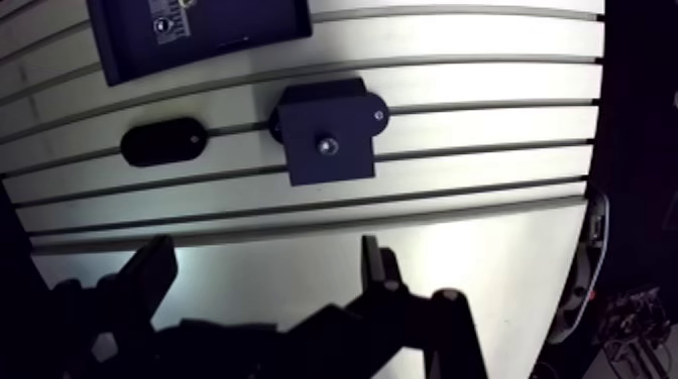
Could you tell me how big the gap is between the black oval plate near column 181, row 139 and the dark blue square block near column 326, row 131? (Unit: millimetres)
66

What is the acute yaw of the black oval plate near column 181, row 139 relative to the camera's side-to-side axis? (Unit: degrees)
5

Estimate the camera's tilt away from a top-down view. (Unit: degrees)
26

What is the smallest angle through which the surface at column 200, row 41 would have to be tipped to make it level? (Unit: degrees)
1

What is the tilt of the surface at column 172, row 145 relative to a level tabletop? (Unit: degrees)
18

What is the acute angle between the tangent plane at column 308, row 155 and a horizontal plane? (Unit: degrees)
3

